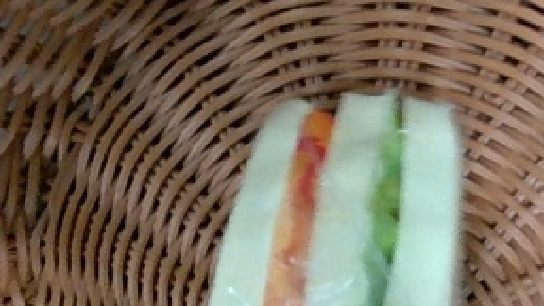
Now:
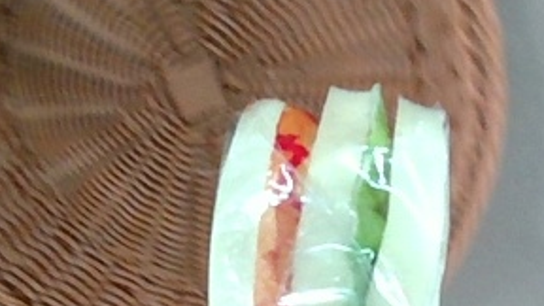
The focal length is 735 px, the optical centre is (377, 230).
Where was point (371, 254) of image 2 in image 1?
moved
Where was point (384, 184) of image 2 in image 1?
moved
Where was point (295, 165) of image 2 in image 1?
moved
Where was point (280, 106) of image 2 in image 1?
moved
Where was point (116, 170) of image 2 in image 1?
out of view
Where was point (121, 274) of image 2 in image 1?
out of view
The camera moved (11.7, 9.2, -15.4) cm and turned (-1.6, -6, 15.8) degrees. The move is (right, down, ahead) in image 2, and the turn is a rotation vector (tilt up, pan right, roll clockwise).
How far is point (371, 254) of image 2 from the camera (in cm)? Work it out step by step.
Match in image 1: it moved, so can't triangulate
Depth by eye ≈ 14.3 cm
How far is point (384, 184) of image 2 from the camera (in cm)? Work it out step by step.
Match in image 1: it moved, so can't triangulate
Depth by eye ≈ 15.0 cm
